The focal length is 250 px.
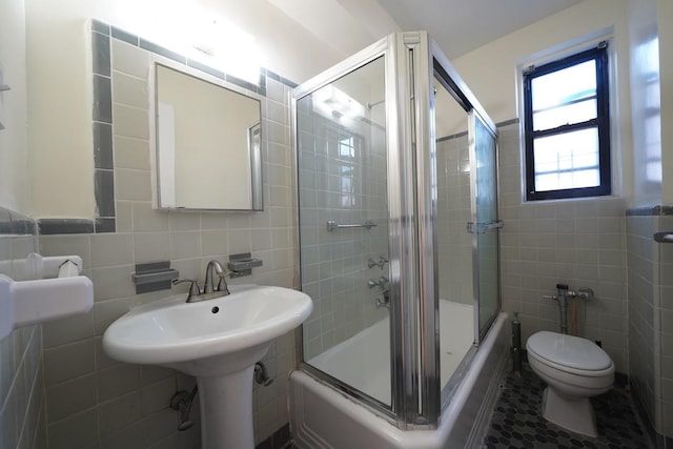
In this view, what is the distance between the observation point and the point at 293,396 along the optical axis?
1.23 meters

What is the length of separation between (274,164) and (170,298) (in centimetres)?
72

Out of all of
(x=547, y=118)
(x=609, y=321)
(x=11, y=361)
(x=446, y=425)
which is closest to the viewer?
(x=11, y=361)

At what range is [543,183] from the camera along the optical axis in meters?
1.86

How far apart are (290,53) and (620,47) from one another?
6.54 ft

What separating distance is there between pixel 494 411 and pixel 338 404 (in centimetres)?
105

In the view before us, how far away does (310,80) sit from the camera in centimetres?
123

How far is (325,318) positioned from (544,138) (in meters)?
2.06

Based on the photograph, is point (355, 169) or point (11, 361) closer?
point (11, 361)

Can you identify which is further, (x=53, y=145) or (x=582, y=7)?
(x=582, y=7)

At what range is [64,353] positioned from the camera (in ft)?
2.34

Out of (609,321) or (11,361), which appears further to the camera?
(609,321)

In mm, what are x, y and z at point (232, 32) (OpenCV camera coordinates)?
(-445, -827, 1062)

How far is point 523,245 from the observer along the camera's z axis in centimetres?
185

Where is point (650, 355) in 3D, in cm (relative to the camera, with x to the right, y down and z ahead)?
(153, 64, 121)

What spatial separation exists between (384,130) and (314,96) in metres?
0.51

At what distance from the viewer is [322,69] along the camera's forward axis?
1484 millimetres

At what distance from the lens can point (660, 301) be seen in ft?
3.67

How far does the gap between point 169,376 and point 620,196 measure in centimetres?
257

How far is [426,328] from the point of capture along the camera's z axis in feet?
2.89

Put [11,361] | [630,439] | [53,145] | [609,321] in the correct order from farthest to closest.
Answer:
[609,321]
[630,439]
[53,145]
[11,361]

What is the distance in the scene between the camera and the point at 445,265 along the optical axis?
73.2 inches

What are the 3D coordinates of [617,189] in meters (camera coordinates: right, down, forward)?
(1.80, -0.22, 1.58)
